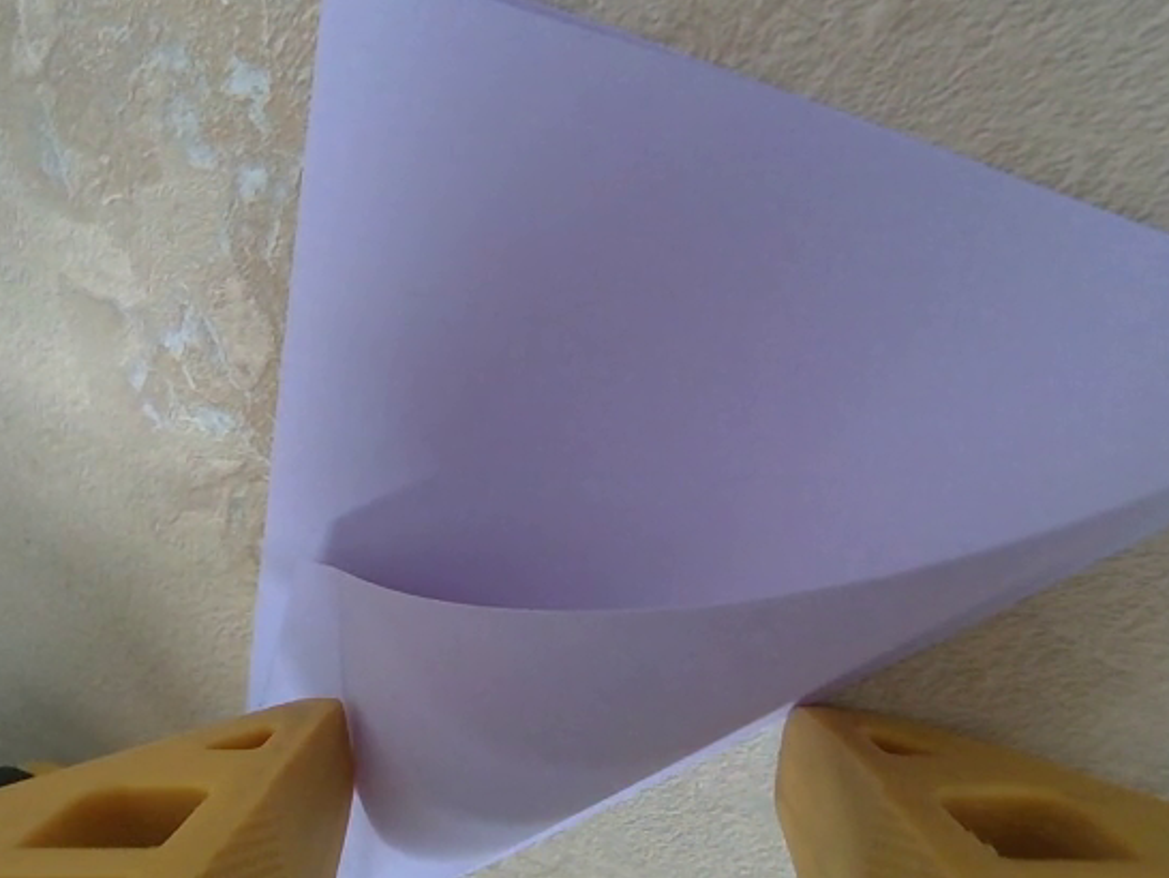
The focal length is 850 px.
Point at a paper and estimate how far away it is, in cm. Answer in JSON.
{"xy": [705, 395], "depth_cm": 7.9}
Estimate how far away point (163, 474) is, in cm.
11.8
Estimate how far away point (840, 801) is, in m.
0.08
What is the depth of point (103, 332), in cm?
11.3
